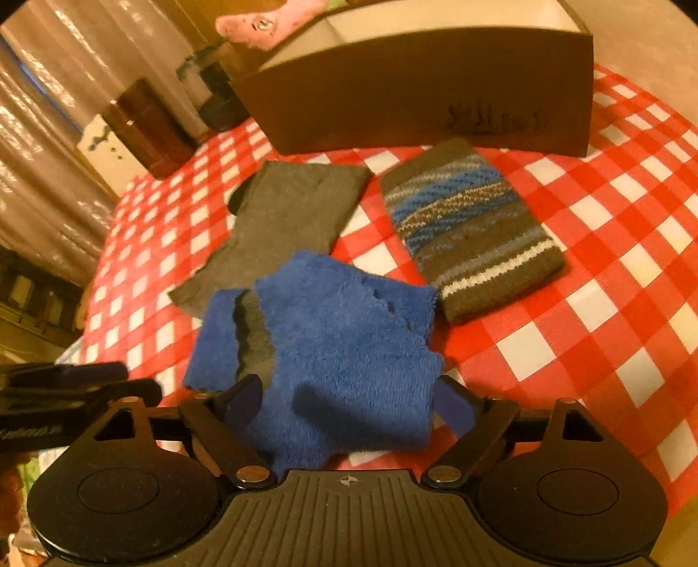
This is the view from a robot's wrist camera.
measured depth of the spot at x=564, y=196 (millimetres):
196
the spot at x=526, y=242 camera depth (millimetres):
174
the spot at x=579, y=228 camera depth (millimetres):
181
Distance (the spot at x=403, y=466, the spot at x=526, y=242) (millimetres):
149
camera depth of the spot at x=456, y=110 (millimetres):
225
